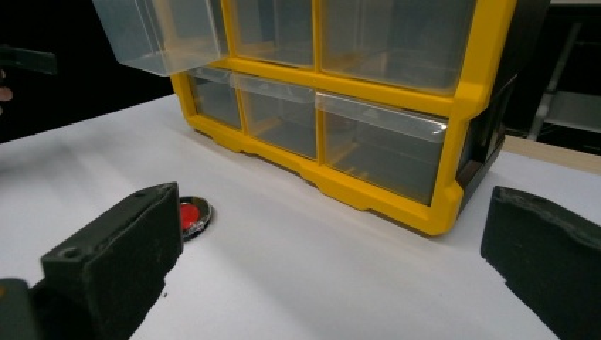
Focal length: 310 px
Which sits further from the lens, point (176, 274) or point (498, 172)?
point (498, 172)
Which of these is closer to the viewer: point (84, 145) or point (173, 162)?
point (173, 162)
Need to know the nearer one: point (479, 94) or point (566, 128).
point (479, 94)
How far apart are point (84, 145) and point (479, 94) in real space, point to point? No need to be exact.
51 centimeters
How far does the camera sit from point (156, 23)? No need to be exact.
28 centimeters
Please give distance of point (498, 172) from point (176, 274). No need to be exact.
34 centimeters
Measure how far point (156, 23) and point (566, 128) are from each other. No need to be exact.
178 centimeters
